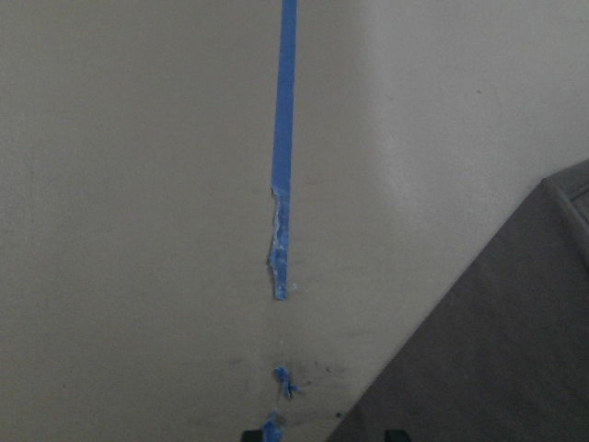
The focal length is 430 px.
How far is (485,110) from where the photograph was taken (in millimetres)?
261

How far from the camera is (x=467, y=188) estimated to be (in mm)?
231

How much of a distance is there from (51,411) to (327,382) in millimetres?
108

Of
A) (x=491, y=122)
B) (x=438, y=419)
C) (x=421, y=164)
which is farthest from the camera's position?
(x=491, y=122)

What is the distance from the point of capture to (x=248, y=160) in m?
0.227

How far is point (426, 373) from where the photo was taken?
183mm

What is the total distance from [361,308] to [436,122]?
127 mm

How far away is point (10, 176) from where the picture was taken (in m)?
0.211

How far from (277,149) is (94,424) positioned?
0.497 feet

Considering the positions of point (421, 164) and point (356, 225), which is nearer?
point (356, 225)

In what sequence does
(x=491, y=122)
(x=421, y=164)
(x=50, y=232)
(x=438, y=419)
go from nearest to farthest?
(x=438, y=419) → (x=50, y=232) → (x=421, y=164) → (x=491, y=122)

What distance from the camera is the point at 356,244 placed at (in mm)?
209

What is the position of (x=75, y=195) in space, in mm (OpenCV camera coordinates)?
(-107, -14, 209)

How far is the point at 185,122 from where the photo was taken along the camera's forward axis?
0.236 meters

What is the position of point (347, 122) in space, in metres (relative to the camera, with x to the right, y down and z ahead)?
(0.030, -0.058, 0.246)

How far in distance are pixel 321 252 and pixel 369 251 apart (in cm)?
2.3

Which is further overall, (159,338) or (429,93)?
(429,93)

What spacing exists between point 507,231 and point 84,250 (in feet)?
0.681

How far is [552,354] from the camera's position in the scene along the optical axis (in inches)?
7.53

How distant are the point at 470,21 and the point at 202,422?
0.304 m

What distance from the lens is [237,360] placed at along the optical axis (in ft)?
0.586

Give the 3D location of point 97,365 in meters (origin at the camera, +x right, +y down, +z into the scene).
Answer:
(-0.080, 0.057, 0.173)

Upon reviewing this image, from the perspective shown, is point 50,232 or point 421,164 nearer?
point 50,232
